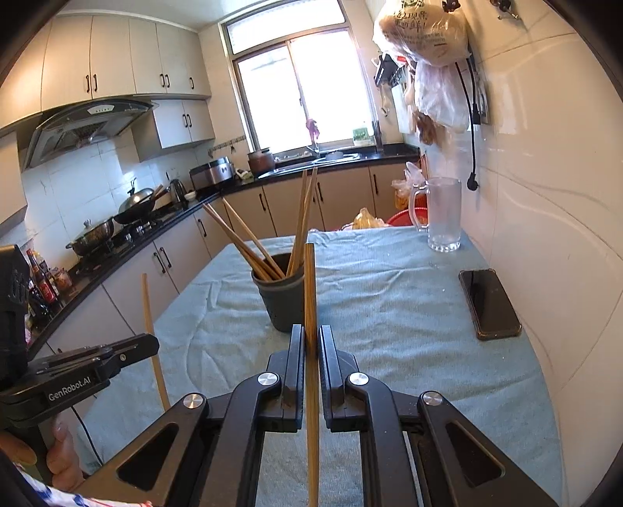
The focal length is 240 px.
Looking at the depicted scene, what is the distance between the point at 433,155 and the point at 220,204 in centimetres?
145.6

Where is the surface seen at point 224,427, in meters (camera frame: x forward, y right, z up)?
(0.055, -0.024, -0.045)

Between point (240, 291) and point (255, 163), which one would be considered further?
point (255, 163)

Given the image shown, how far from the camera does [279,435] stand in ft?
0.720

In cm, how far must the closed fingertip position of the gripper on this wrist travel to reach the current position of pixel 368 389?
6.0

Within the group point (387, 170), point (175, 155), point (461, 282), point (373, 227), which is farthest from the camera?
point (175, 155)

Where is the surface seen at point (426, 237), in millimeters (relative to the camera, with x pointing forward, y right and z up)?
(528, 290, 78)

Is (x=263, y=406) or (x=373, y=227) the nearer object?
(x=263, y=406)

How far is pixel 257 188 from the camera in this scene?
159.2 cm

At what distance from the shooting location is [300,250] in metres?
0.320

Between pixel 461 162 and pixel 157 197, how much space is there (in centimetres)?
155.9

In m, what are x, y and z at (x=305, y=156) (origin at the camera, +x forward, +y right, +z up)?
(1.898, -0.013, 0.974)

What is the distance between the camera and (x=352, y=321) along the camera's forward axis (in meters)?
0.357

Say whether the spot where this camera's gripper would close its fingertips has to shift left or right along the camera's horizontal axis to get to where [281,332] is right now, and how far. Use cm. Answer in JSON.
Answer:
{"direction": "left", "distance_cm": 4.2}

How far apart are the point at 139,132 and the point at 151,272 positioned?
1.172m

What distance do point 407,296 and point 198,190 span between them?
1776 mm

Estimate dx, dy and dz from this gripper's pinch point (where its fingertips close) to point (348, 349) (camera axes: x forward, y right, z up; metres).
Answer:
(0.184, 0.056, -0.073)

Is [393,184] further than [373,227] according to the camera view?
Yes

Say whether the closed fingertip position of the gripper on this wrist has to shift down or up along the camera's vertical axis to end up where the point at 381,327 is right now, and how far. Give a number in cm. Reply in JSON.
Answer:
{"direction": "down", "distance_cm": 4.8}

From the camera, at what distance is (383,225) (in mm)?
962

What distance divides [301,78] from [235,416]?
90.37 inches

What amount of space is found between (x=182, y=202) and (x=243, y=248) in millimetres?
1682

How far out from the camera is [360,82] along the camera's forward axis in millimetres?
1521

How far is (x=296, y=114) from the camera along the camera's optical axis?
1.806 meters

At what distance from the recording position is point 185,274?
1.296 metres

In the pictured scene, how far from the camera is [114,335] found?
30.90 inches

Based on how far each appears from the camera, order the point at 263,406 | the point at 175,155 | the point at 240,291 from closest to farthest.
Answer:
the point at 263,406 < the point at 240,291 < the point at 175,155
